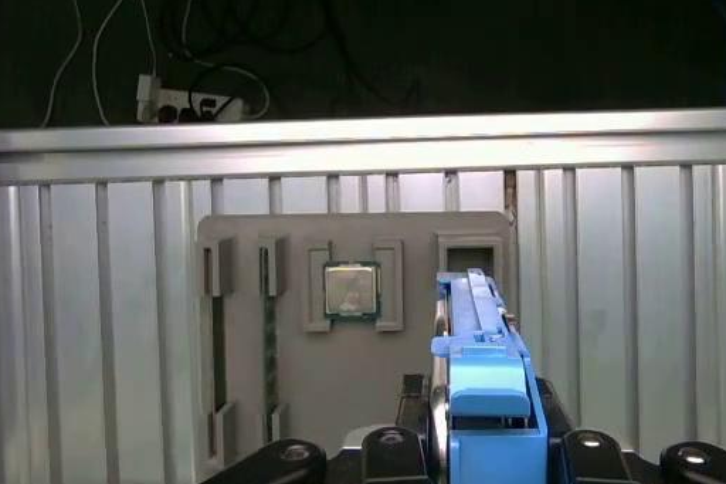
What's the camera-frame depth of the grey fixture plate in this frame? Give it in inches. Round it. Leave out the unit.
15
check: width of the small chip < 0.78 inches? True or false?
False.
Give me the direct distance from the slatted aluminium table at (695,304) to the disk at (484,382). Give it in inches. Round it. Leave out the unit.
12
